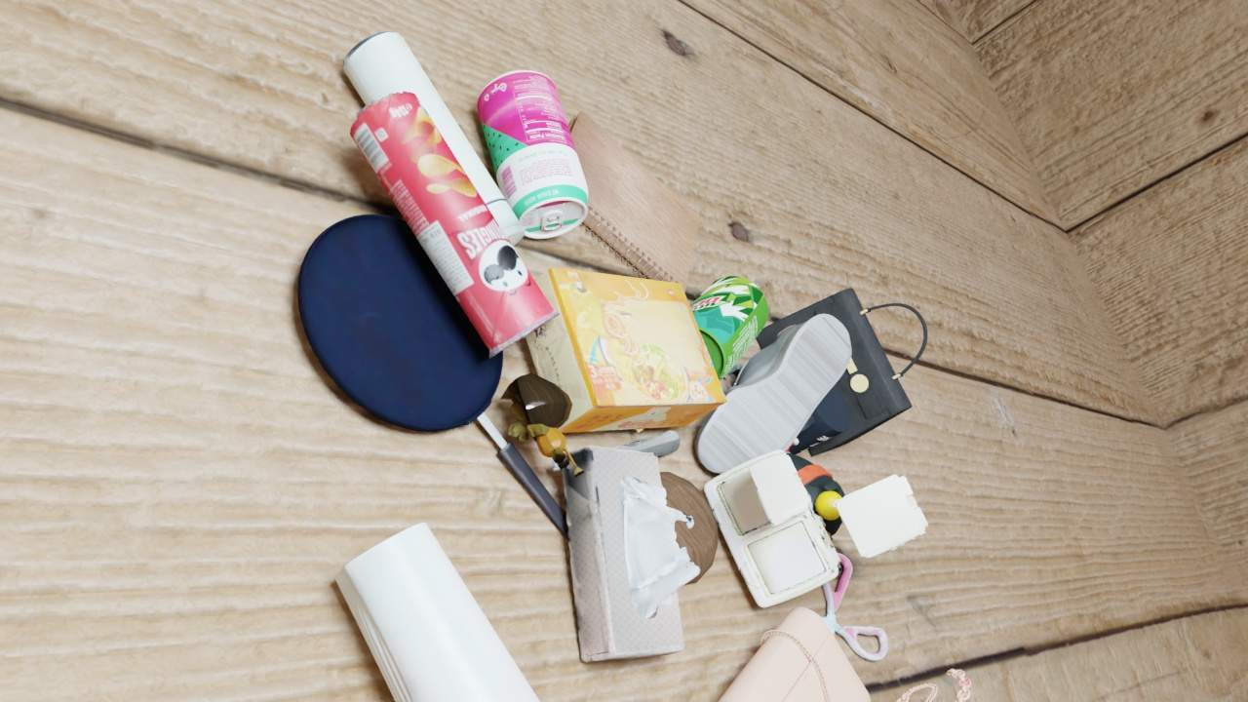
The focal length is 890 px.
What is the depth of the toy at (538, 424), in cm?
77.4
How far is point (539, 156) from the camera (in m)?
0.899
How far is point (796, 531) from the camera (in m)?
0.825
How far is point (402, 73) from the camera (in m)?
0.824
